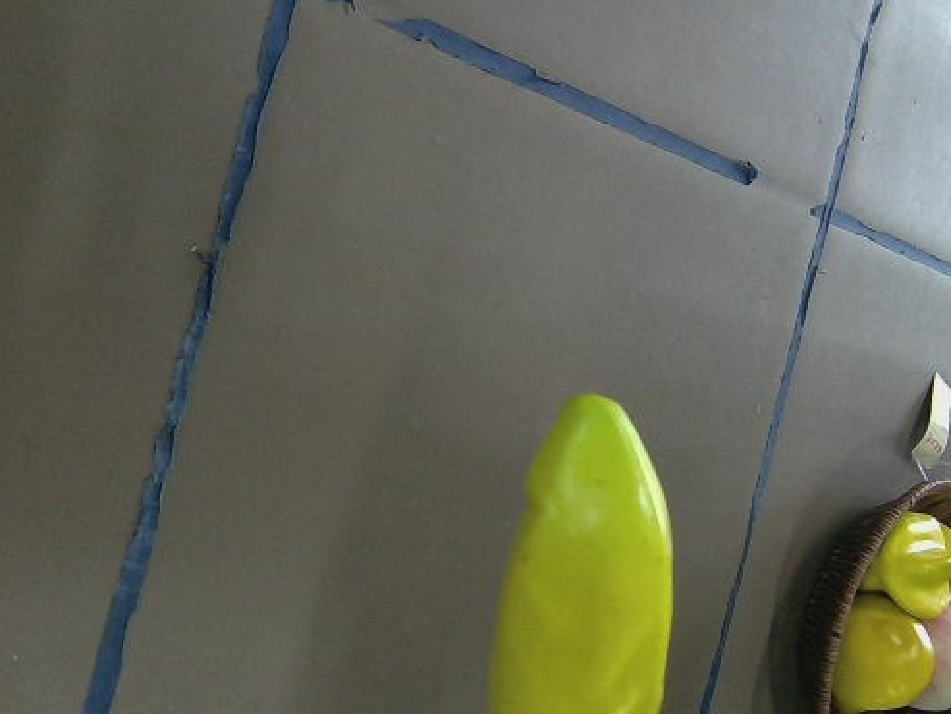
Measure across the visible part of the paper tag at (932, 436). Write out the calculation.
Real size ~ 7.1 cm
Opposite edges: (924, 467), (947, 386)
Size in the image = sqrt((947 - 924)**2 + (467 - 386)**2) = 84 px
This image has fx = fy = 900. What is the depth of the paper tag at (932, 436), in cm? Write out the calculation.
Distance = focal length * real size / size in the image = 900 * 7.1 / 84 = 76.1 cm
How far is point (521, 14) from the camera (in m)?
0.401
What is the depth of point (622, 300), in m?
0.472
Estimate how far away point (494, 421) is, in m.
0.426
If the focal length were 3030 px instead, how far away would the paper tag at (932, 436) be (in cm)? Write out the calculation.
Distance = focal length * real size / size in the image = 3030 * 7.1 / 84 = 256.1 cm
